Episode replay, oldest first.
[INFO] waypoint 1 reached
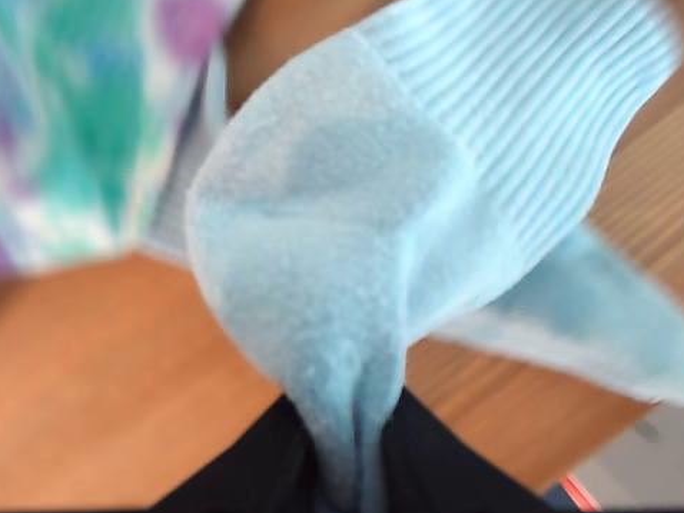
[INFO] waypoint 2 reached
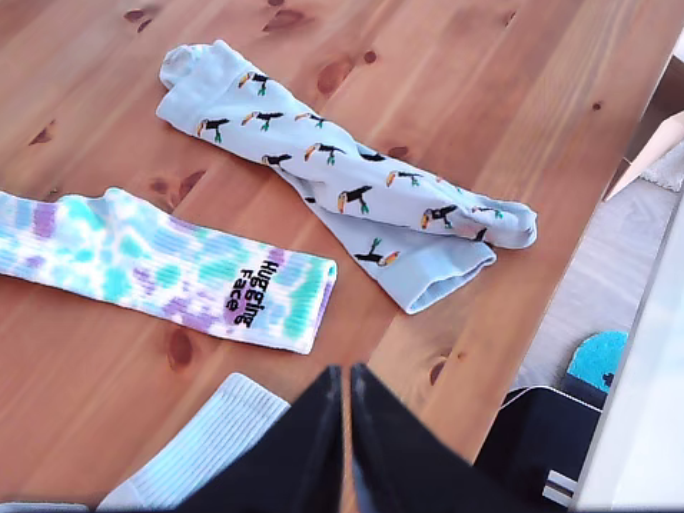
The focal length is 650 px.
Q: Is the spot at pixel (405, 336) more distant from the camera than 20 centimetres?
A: yes
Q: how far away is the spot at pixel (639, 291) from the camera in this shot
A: 126.3 centimetres
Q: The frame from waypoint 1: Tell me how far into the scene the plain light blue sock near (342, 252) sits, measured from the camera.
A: 12.8 centimetres
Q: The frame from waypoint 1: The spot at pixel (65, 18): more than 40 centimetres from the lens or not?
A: no
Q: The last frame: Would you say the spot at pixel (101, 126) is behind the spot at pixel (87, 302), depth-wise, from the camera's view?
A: yes
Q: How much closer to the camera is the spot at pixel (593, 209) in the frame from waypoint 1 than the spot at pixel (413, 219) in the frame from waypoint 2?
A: 22.9 centimetres
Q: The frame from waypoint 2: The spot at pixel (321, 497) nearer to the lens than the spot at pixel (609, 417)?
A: yes
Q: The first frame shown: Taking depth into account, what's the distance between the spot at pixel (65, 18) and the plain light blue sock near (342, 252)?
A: 9.9 centimetres
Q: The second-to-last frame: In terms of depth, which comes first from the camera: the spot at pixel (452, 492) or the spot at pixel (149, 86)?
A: the spot at pixel (452, 492)
